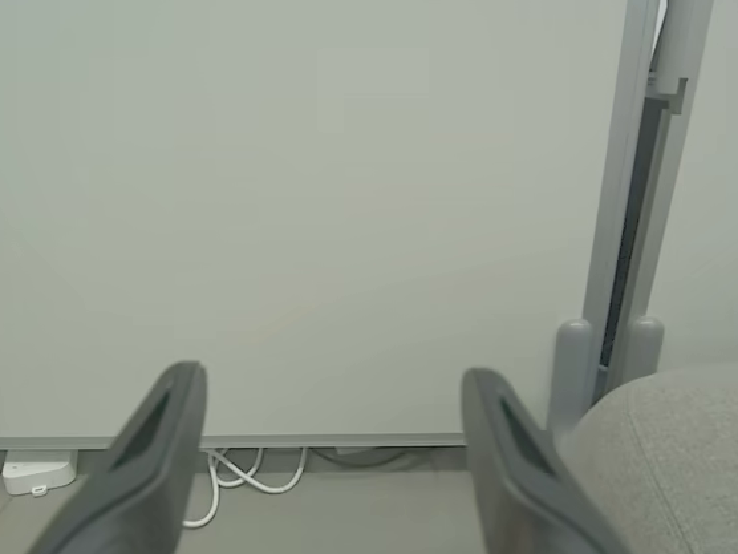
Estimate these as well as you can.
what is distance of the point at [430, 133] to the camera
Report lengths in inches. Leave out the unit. 26.5
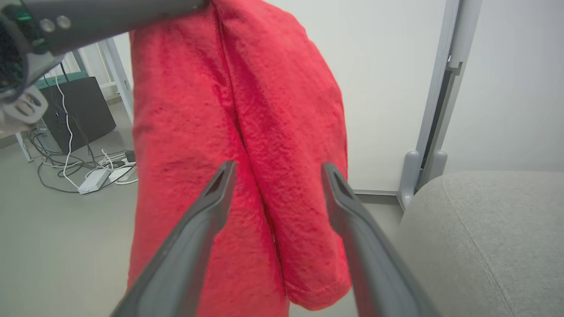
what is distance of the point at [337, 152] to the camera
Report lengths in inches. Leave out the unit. 5.7
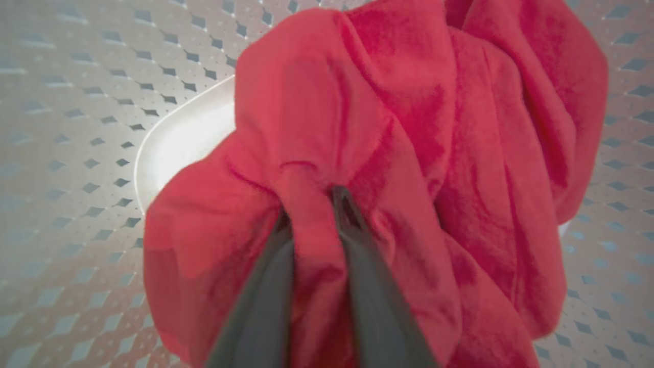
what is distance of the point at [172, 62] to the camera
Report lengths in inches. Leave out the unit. 4.1
